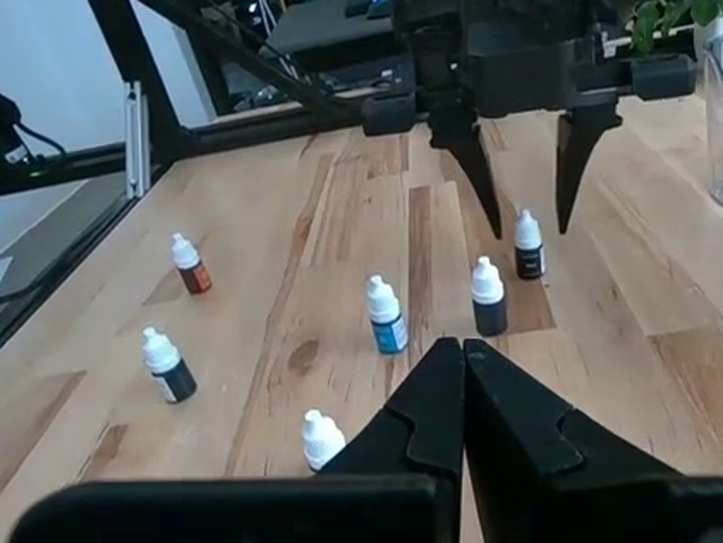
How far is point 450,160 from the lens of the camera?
1.842 feet

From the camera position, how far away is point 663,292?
0.320m

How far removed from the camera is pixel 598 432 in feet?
0.218

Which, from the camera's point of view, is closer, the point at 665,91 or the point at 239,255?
the point at 665,91

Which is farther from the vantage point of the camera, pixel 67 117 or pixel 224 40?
pixel 67 117

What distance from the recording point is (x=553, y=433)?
0.066 metres

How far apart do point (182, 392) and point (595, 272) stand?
0.873ft

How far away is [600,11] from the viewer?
0.254 m

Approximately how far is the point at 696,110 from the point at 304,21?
841 mm

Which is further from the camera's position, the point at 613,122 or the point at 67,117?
the point at 67,117

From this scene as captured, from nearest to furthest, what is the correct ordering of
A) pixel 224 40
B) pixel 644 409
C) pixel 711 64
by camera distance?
pixel 644 409 < pixel 711 64 < pixel 224 40

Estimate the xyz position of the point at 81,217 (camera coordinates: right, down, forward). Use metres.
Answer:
(-0.325, -0.063, 0.679)

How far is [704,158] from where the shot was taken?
1.458 feet

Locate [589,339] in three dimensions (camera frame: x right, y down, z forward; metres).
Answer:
(0.127, 0.038, 0.304)

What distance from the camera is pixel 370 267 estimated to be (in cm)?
42.5

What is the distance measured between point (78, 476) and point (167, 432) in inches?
1.90

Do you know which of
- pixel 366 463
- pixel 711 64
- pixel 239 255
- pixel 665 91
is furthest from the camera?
pixel 239 255

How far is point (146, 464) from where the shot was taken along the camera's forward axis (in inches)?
12.06

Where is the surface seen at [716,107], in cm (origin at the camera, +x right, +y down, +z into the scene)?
(23.5, -10.8, 35.2)

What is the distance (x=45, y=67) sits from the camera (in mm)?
2628

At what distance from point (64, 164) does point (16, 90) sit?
7.063 ft

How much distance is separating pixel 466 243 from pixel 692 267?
0.508 ft

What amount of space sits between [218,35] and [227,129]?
11.8 centimetres
